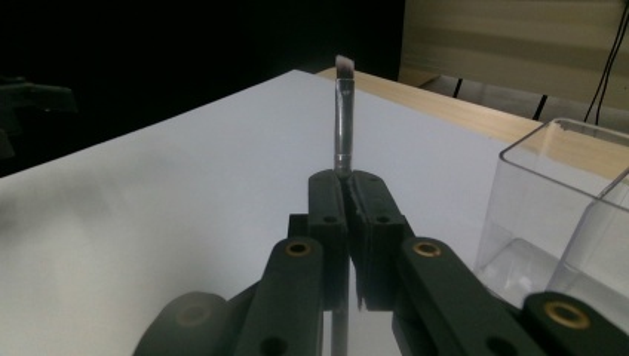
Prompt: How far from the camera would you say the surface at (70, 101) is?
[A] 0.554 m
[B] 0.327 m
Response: B

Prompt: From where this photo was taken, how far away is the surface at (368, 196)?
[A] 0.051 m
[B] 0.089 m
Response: B

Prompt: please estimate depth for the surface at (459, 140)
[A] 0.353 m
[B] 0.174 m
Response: A

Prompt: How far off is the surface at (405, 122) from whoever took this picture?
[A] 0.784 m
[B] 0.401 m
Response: B

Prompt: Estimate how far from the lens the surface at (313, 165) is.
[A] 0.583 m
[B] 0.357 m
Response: B

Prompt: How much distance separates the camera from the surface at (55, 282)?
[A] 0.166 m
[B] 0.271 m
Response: B

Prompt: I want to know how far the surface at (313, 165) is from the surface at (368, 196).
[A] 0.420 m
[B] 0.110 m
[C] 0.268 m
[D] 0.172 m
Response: C

